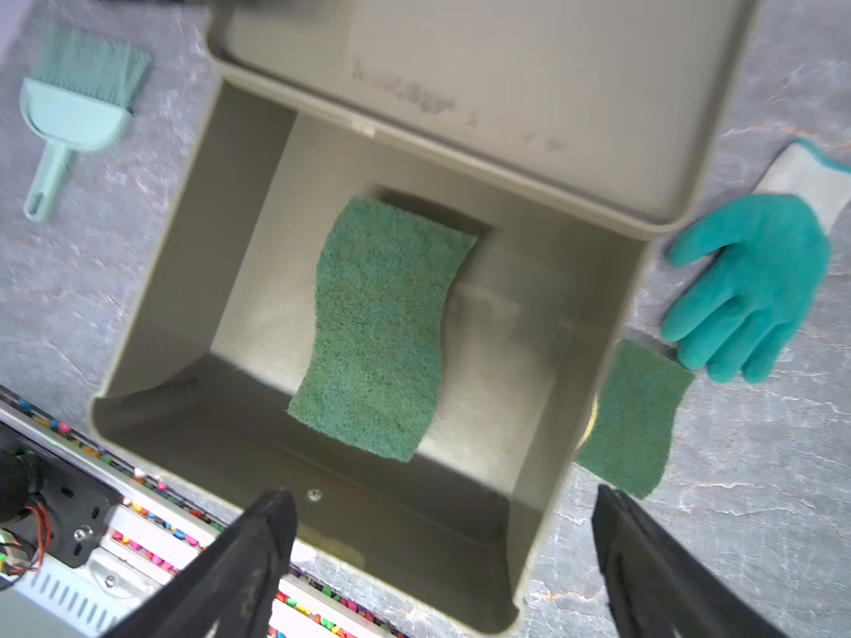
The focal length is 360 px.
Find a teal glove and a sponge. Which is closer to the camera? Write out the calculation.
Teal glove: pixel (744, 286), depth ≈ 30.8 cm
Sponge: pixel (381, 331), depth ≈ 17.6 cm
Compare the depths: 17.6 < 30.8
Closer: sponge
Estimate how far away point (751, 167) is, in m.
0.335
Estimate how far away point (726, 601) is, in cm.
6.3
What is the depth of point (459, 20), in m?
0.142
